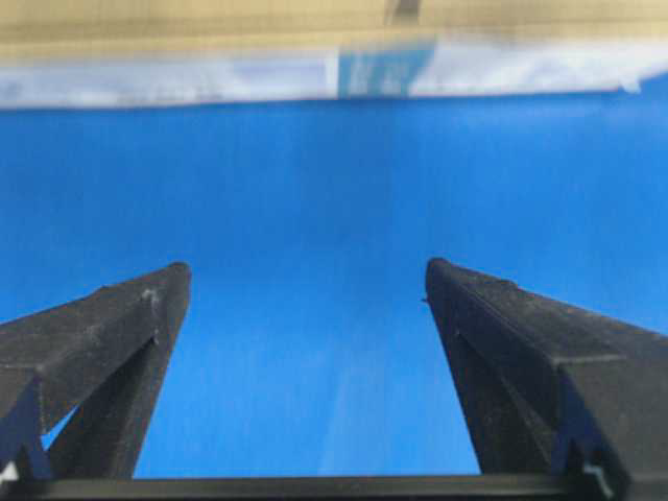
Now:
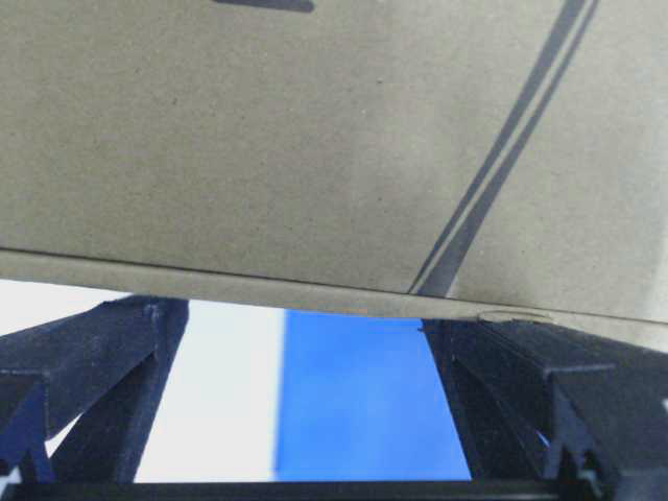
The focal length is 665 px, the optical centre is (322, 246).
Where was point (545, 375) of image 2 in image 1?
on the gripper
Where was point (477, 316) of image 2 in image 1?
moved
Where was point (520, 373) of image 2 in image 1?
on the gripper
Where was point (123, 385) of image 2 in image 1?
on the gripper
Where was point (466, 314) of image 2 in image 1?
moved
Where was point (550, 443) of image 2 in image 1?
on the gripper
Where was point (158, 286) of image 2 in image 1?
moved
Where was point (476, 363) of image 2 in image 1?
on the gripper
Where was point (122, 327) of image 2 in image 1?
on the gripper
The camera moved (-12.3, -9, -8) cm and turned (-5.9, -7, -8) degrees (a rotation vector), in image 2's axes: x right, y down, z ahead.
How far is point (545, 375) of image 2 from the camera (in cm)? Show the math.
Match in image 1: it moves with the camera, so can't triangulate
Depth ≈ 9.4 cm
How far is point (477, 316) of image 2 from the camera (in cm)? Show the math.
Match in image 1: it moved, so can't triangulate
Depth ≈ 12.3 cm
